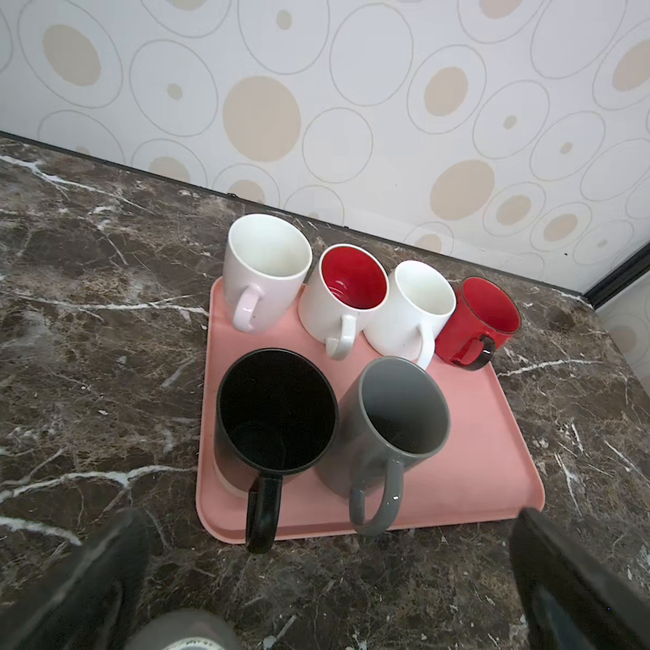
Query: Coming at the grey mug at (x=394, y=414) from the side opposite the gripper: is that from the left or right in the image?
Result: Right.
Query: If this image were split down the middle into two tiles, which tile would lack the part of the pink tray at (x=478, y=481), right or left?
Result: Left.
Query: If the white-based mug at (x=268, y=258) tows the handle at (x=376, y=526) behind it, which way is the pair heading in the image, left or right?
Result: Left.
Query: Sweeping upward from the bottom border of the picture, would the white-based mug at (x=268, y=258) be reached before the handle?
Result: No.
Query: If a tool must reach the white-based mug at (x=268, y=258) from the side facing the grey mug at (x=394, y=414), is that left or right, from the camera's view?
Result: Right.
